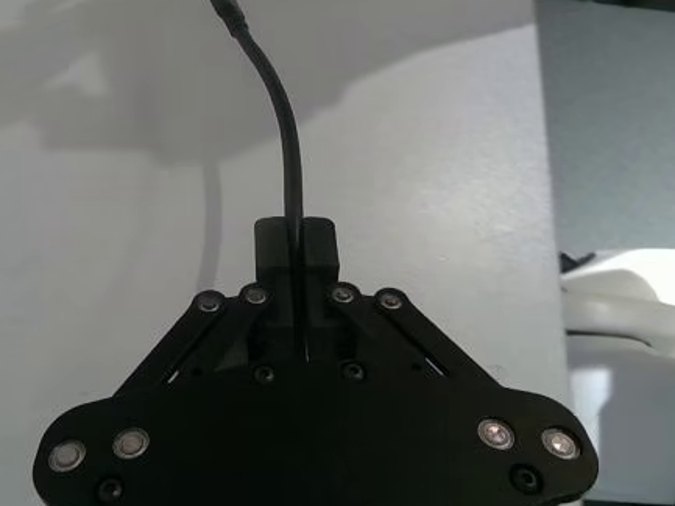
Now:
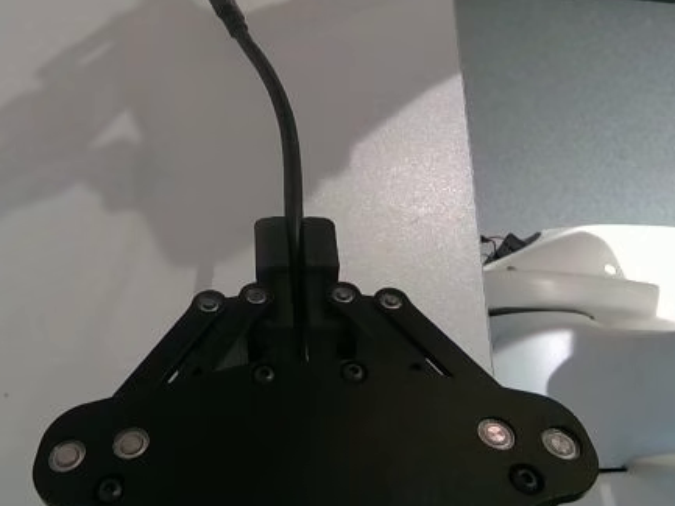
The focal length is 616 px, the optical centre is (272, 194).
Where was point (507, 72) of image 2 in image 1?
[564, 87]
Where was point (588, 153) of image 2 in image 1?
[647, 174]
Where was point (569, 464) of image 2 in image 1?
on the gripper
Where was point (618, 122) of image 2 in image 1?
out of view
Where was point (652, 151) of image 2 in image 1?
out of view
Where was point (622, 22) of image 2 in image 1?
out of view
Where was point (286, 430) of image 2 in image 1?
on the gripper
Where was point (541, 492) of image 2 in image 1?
on the gripper
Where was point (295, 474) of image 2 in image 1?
on the gripper
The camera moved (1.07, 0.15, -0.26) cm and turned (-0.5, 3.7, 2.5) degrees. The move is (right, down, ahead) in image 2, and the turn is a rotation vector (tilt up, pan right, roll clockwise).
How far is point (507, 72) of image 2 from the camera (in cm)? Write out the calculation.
Match in image 1: (564, 87)
Lens distortion: small
Corrected for the turn = (564, 87) rotated by (0.5, -3.7, -2.5) degrees = (512, 73)
Disparity in x = 512 - 507 = 5 px, too small to triangulate
Depth by eye ≈ 113.1 cm
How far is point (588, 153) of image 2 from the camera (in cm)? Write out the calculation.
Match in image 1: (647, 174)
Lens distortion: small
Corrected for the turn = (647, 174) rotated by (0.5, -3.7, -2.5) degrees = (593, 155)
Disparity in x = 593 - 588 = 5 px, too small to triangulate
Depth by eye ≈ 108.3 cm
